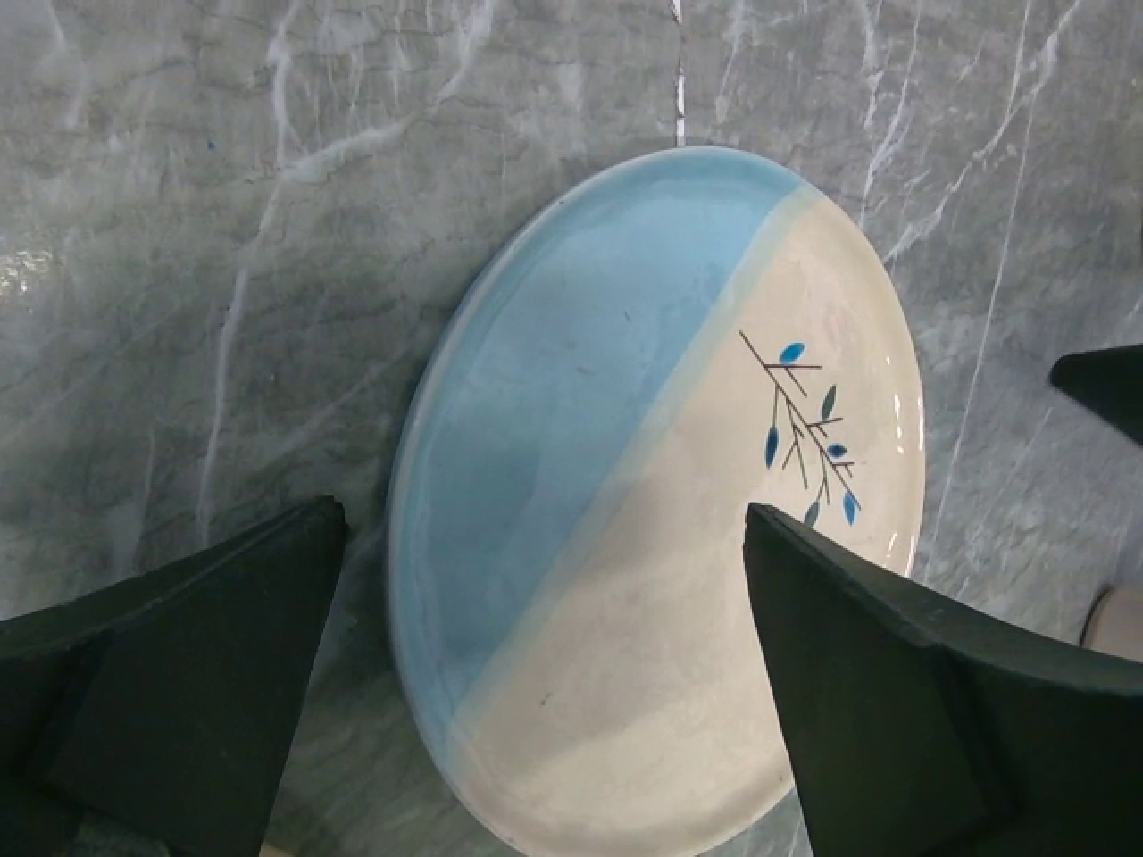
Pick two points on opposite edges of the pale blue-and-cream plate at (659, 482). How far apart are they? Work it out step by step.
Actual span ≈ 20.3 cm
Opposite edges: (479, 819), (818, 189)
Span in the image = √((818 - 479)² + (819 - 189)²) = 715 px
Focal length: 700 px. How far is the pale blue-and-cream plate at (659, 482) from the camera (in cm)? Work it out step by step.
Distance from the camera = focal length × actual span / span in the image = 700 × 20.3 / 715 = 19.9 cm
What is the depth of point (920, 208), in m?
0.270
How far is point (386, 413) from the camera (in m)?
0.159
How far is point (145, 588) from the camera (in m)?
0.093
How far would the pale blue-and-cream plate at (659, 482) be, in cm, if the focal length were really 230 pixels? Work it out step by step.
Distance from the camera = focal length × actual span / span in the image = 230 × 20.3 / 715 = 6.5 cm
